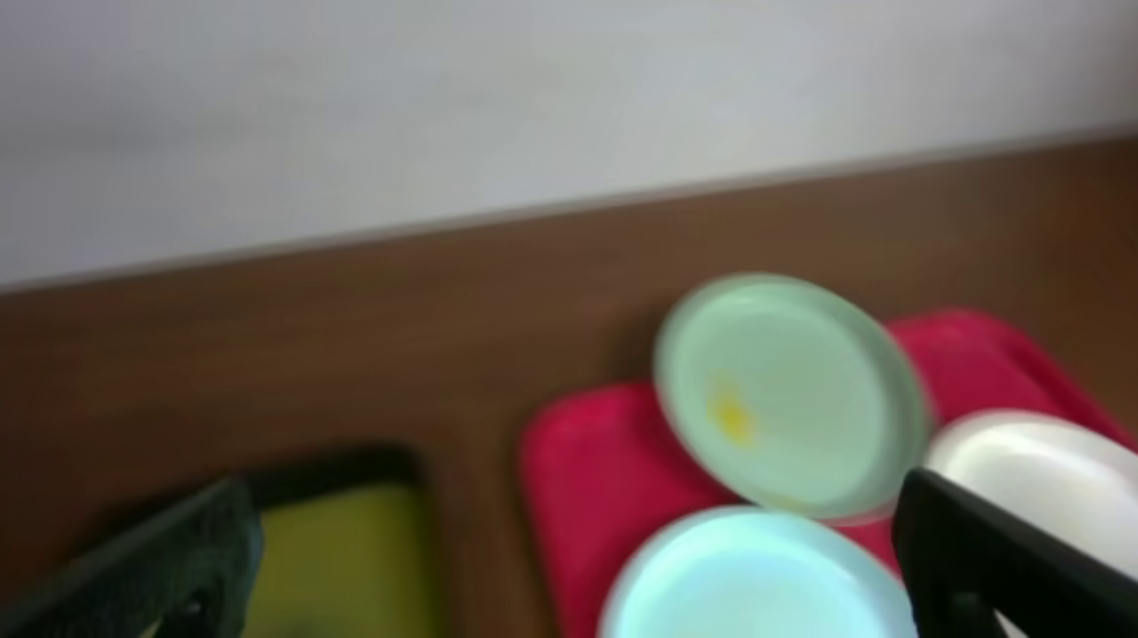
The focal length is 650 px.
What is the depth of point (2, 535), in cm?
38.8
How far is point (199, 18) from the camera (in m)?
0.428
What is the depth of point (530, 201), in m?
0.619
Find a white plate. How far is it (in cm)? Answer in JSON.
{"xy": [745, 575], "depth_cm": 38.6}
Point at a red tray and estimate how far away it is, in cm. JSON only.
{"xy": [611, 478], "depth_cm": 42.8}
